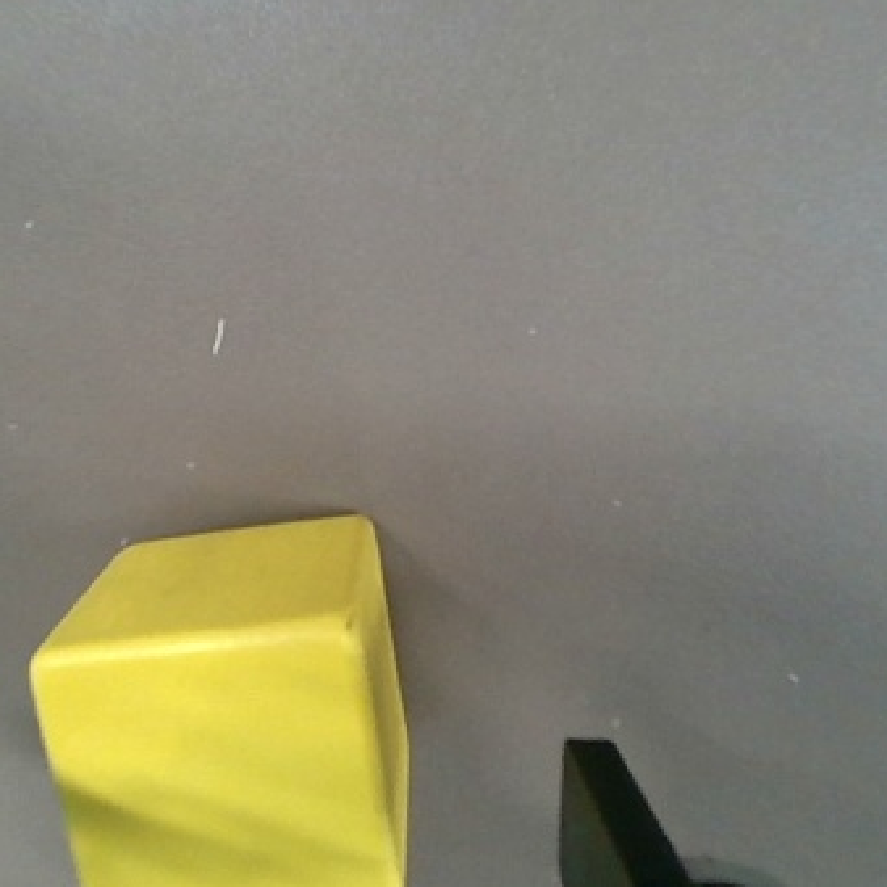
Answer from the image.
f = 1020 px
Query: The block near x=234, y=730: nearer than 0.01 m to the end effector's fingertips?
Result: No
